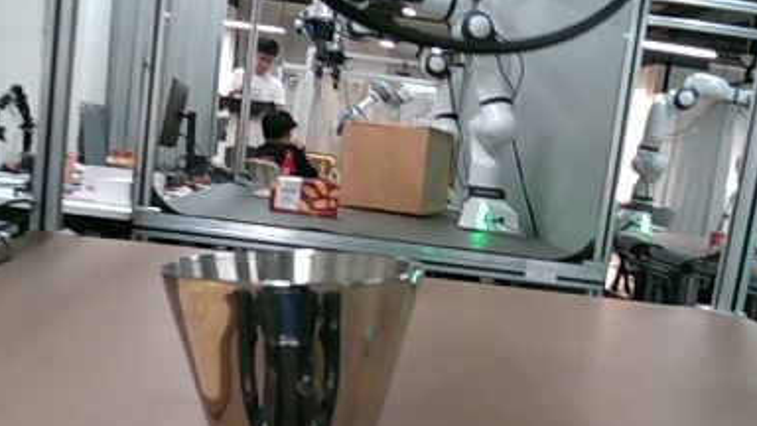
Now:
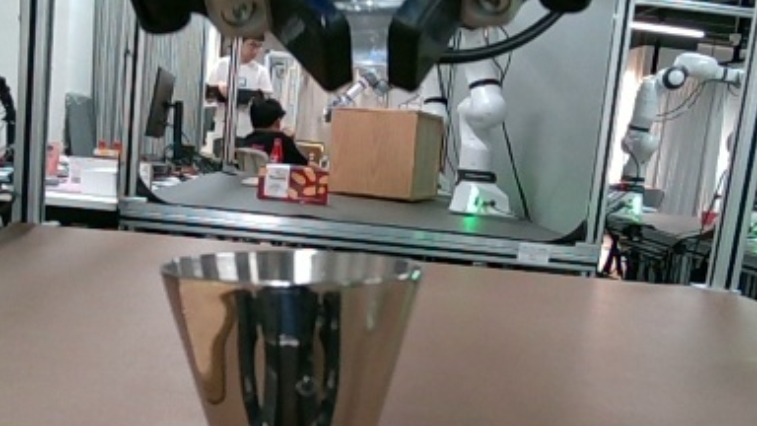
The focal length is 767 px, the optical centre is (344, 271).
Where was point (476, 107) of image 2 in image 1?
[486, 124]
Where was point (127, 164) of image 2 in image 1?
[141, 174]
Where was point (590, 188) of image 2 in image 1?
[598, 207]
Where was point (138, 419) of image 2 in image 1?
out of view
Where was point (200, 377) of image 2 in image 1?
moved
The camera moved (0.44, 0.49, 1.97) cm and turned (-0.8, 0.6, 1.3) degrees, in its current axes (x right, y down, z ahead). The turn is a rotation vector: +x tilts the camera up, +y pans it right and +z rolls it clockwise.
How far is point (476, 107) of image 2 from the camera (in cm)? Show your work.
Match in image 1: (486, 124)
Lens distortion: small
Without the rotation = (486, 124) rotated by (0.8, -0.6, -1.3) degrees = (475, 110)
Shift in y = 110 − 107 = 3 px, too small to triangulate
Depth ≈ 251.6 cm
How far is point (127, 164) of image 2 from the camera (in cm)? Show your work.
Match in image 1: (141, 174)
Lens distortion: small
Without the rotation = (141, 174) rotated by (0.8, -0.6, -1.3) degrees = (130, 168)
Shift in y = 168 − 164 = 4 px, too small to triangulate
Depth ≈ 187.8 cm
